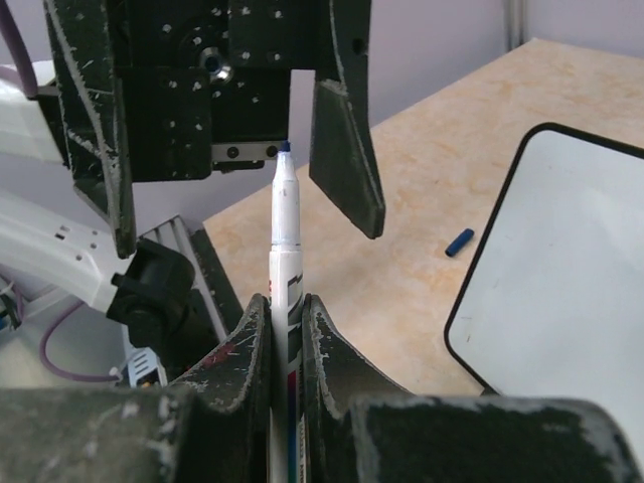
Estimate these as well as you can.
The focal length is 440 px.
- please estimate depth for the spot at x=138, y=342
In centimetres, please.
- 44.2 centimetres
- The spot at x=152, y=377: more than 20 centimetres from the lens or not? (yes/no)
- yes
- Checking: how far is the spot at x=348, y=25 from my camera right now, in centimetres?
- 18.1 centimetres
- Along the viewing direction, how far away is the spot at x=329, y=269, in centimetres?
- 55.4 centimetres
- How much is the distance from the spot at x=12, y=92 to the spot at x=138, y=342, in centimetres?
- 26.2 centimetres
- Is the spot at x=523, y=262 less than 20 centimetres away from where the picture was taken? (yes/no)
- no
